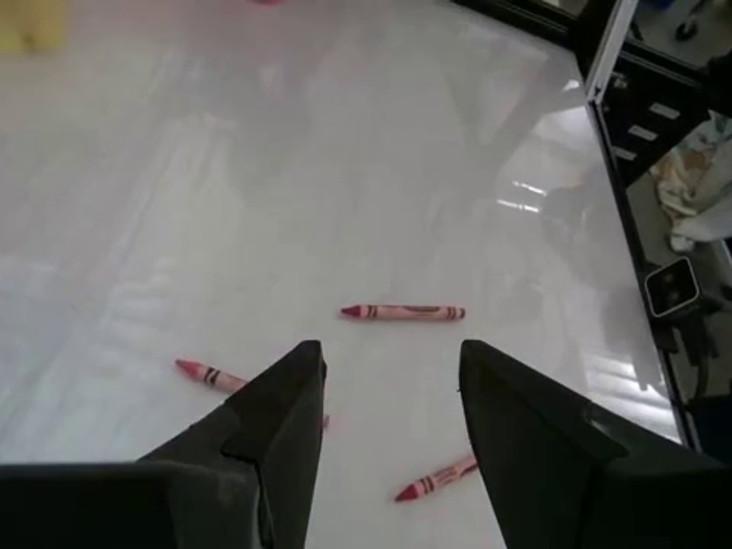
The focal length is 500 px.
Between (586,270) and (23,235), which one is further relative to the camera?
(586,270)

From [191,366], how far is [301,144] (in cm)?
21.3

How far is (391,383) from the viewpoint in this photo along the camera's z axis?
321mm

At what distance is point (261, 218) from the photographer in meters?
0.353

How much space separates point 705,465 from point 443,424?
27.3cm

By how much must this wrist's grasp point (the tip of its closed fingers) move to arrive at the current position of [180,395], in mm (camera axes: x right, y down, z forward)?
(-107, 46, 156)

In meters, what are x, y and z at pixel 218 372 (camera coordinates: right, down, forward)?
(-0.083, 0.055, 0.275)

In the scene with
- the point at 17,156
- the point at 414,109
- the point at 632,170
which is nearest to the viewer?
the point at 17,156

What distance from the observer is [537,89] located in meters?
0.592

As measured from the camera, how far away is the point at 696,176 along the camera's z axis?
2.138 m

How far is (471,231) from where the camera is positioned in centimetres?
42.6

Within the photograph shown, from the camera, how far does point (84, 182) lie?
1.034 feet

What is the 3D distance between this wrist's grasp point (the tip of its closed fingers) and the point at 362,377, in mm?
211

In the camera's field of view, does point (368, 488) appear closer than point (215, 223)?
Yes

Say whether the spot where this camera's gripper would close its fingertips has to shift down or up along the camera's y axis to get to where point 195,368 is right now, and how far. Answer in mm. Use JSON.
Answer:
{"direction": "down", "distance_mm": 32}

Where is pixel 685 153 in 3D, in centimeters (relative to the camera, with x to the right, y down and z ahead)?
(143.6, -54.6, 227.1)

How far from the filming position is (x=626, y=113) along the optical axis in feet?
2.428

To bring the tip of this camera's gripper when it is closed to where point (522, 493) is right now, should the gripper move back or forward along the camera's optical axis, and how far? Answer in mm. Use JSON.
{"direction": "back", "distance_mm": 33}

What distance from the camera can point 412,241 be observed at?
0.395 m

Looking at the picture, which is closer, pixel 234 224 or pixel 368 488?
pixel 368 488

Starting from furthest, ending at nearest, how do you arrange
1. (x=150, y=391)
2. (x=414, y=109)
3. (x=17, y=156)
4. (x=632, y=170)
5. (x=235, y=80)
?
(x=632, y=170) → (x=414, y=109) → (x=235, y=80) → (x=17, y=156) → (x=150, y=391)

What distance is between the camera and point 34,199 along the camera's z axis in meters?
0.296

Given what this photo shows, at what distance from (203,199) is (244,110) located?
0.102 metres

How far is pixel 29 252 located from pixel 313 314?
17.2 cm

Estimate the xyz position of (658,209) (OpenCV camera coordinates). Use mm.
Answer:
(1153, -256, 1993)

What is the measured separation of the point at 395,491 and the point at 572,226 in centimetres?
31.5

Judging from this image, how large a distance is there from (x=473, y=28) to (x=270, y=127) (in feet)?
1.149
